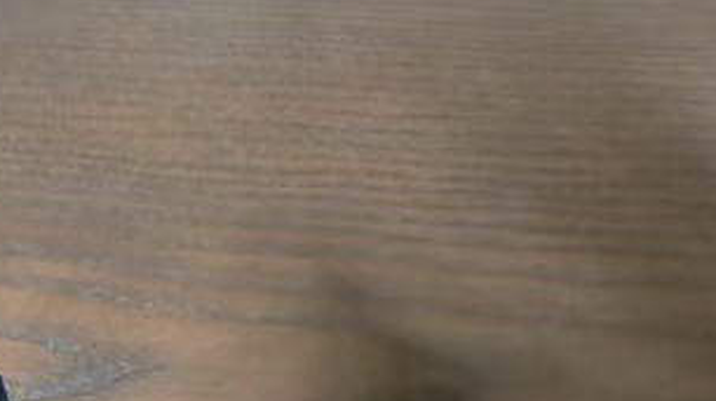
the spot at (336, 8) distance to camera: 26 cm
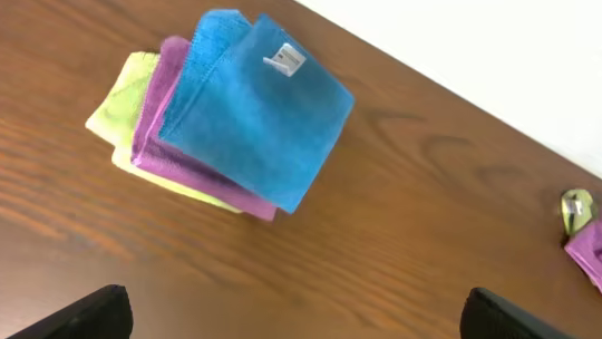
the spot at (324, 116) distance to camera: 30 cm
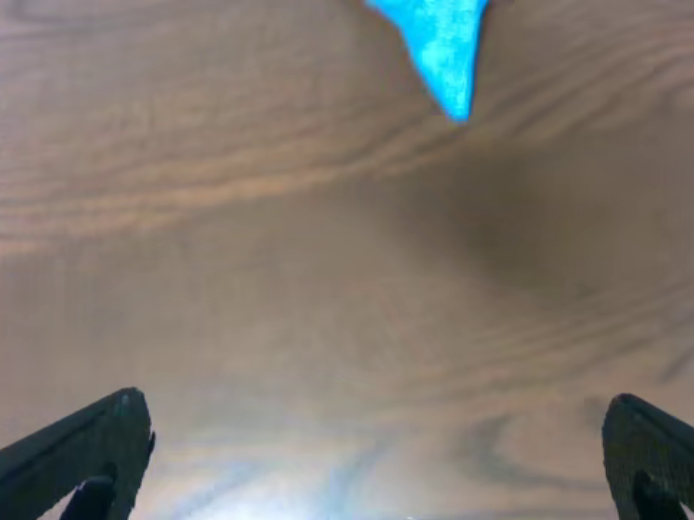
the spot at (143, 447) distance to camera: 10 cm
